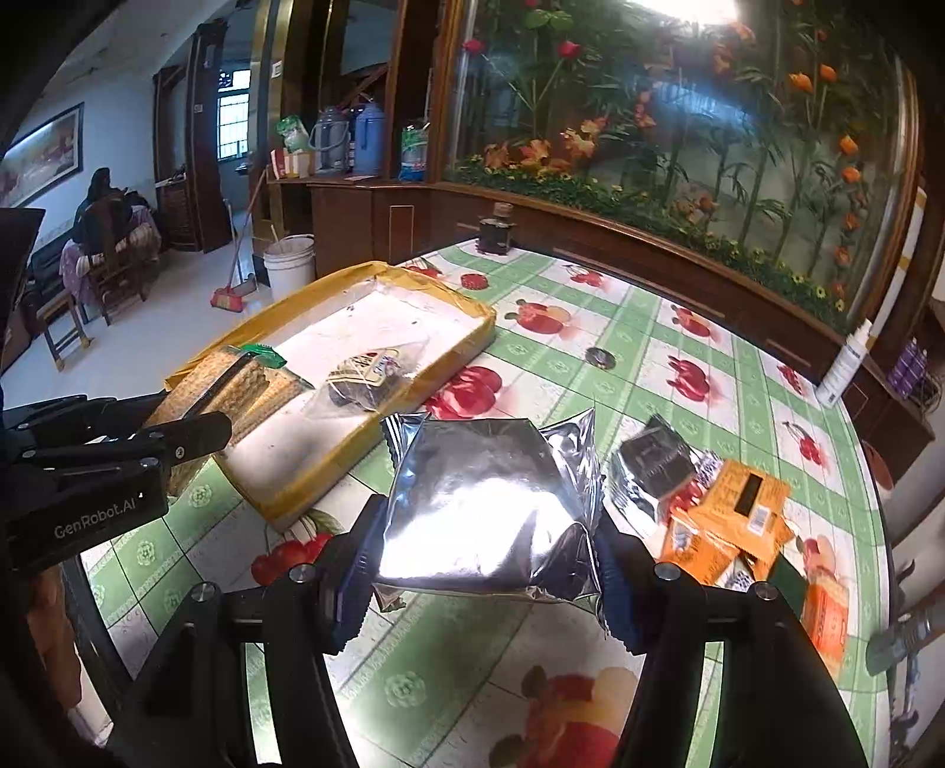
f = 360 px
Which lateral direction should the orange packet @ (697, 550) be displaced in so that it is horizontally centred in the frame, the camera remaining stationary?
left
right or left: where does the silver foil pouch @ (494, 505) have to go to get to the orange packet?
right
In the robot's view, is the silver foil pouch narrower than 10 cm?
Yes.
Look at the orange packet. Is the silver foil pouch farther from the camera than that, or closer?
closer
